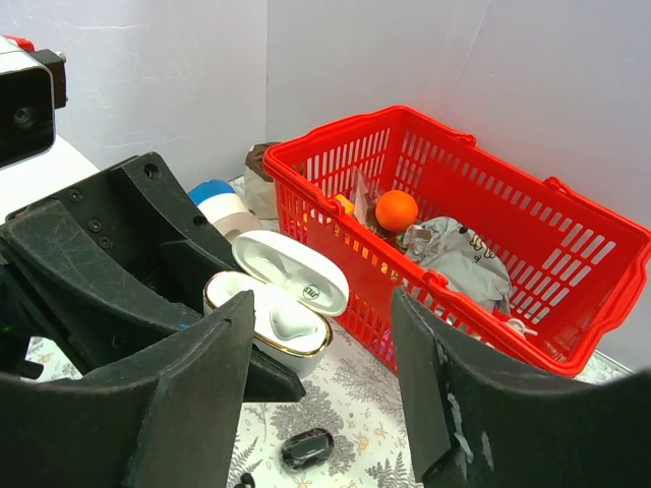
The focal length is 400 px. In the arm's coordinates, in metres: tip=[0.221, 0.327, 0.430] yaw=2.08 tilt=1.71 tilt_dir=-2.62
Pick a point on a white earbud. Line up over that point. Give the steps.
White earbud: at (292, 320)
Spot straight below the gripper: (319, 320)
Gap right in the image: about -0.010 m
Gap up in the image: about -0.002 m
Image right, in the arm's axes = (cos(yaw), sin(yaw)) = (cos(2.08), sin(2.08)) = (-0.487, 0.873)
Image up, in the arm's axes = (-sin(yaw), cos(yaw)) = (-0.873, -0.487)
Move = gap right * image right + gap up * image up = -0.010 * (-0.487, 0.873) + (-0.002) * (-0.873, -0.487) = (0.007, -0.008) m
New position = tip + move = (0.221, 0.327) + (0.007, -0.008) = (0.228, 0.319) m
Distance to move = sqrt(0.007^2 + (-0.008)^2) = 0.011 m
Already lined up (within 0.02 m)? 0.011 < 0.02, so yes
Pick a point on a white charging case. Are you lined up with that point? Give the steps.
White charging case: at (299, 287)
Spot straight below the gripper: (319, 320)
Gap right in the image: about -0.009 m
Gap up in the image: about 0.015 m
Image right, in the arm's axes = (cos(yaw), sin(yaw)) = (cos(2.08), sin(2.08)) = (-0.487, 0.873)
Image up, in the arm's axes = (-sin(yaw), cos(yaw)) = (-0.873, -0.487)
Move = gap right * image right + gap up * image up = -0.009 * (-0.487, 0.873) + 0.015 * (-0.873, -0.487) = (-0.009, -0.015) m
New position = tip + move = (0.221, 0.327) + (-0.009, -0.015) = (0.212, 0.312) m
Distance to move = sqrt((-0.009)^2 + (-0.015)^2) = 0.017 m
Lined up (within 0.02 m)? 0.017 < 0.02, so yes
